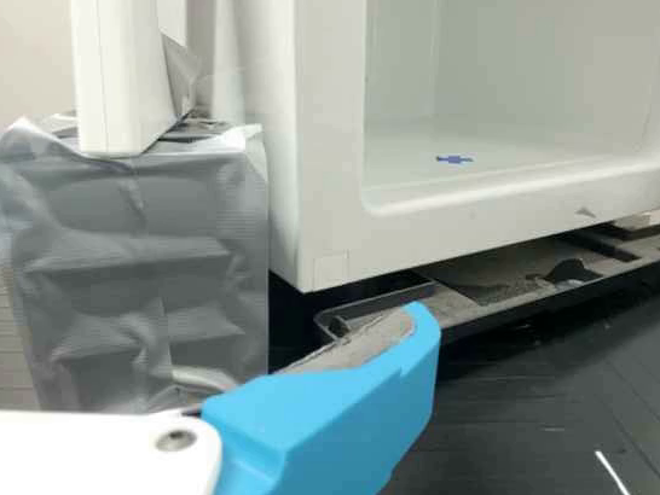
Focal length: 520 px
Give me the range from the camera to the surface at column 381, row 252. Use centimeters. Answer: 26.2
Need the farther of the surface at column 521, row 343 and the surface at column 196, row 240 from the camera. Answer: surface at column 521, row 343
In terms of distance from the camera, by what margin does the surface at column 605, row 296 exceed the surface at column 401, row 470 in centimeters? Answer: 12.6
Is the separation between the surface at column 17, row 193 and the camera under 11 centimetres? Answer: No
